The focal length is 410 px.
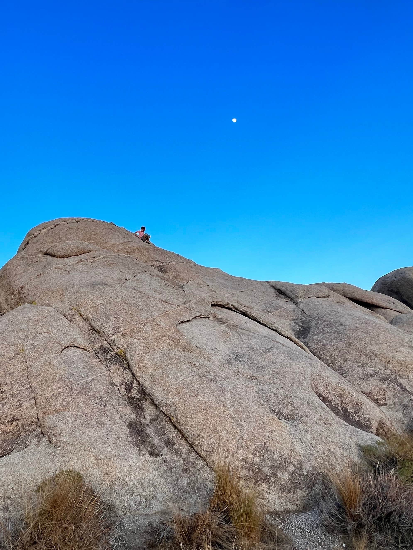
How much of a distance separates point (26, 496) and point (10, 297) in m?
7.28

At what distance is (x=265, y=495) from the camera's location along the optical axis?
6030 millimetres

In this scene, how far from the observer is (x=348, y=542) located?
17.2ft

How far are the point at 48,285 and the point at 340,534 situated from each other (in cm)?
820

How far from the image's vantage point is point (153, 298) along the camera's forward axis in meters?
10.1

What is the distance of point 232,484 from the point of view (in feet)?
18.8

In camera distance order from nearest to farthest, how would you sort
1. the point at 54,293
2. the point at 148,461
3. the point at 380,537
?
1. the point at 380,537
2. the point at 148,461
3. the point at 54,293

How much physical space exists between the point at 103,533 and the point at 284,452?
10.1 ft

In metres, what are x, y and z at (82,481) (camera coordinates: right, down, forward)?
(-1.72, 2.86, 5.47)

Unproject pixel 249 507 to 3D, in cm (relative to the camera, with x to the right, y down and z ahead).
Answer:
(54, 302, 535)

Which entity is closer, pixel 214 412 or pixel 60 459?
pixel 60 459

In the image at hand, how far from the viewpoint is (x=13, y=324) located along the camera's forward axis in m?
8.32

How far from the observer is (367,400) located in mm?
8629

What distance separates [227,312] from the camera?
1101 cm

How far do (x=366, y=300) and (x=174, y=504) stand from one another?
1225 cm

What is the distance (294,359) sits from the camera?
353 inches

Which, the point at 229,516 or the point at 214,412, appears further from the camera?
the point at 214,412

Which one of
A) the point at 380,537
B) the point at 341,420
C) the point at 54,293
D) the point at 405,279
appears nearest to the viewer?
the point at 380,537

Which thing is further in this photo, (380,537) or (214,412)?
(214,412)

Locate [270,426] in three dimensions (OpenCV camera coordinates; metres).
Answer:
(1.03, 2.54, 6.91)

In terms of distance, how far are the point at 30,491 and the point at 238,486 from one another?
9.51 feet

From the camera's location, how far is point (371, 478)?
618cm

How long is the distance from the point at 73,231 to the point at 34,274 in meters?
2.91
